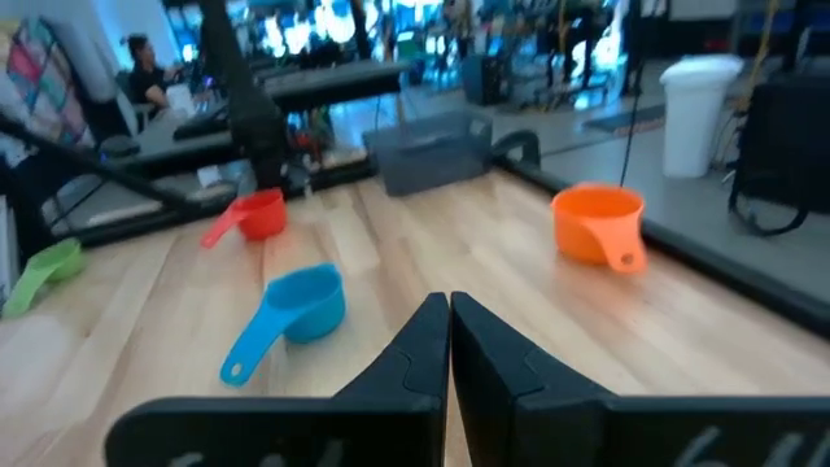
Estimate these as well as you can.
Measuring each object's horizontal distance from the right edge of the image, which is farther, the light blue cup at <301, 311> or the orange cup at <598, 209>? the light blue cup
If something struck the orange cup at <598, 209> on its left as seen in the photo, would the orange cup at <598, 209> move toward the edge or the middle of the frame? the edge
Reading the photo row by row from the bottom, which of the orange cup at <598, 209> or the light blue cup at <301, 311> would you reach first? the light blue cup
